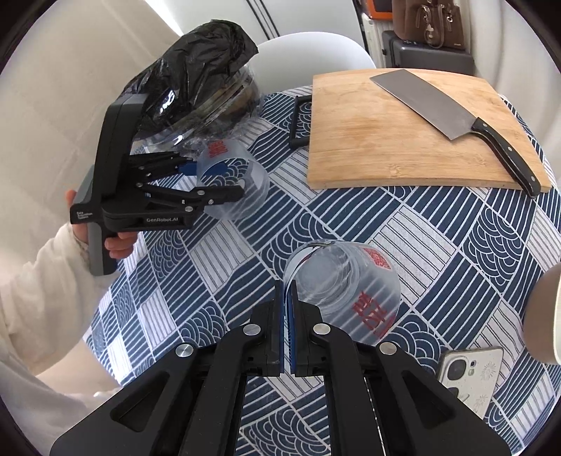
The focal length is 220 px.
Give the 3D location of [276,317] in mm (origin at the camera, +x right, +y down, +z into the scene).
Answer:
(-2, 37, 90)

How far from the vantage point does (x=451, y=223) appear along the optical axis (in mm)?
166

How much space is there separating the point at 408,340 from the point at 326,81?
1.239ft

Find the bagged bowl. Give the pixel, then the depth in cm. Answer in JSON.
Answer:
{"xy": [196, 87], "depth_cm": 19.5}

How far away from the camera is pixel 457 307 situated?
0.451 ft

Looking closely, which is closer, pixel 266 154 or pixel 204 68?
pixel 204 68

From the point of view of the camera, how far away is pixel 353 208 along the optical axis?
0.212 meters

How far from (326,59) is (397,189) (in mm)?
363

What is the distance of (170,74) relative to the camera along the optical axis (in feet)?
0.544

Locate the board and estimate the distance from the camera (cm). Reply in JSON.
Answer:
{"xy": [403, 140], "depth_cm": 20.2}

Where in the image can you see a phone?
(470,379)

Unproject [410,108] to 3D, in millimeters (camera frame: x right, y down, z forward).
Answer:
(173, -165, 211)

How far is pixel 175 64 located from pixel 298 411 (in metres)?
0.378

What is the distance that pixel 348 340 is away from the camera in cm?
7.0

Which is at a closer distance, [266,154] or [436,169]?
[436,169]

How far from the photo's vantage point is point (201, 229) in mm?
283

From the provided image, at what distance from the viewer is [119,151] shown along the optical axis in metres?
0.117

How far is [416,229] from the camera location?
0.180 m

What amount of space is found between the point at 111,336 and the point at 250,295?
0.329m

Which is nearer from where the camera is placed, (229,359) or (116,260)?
(229,359)
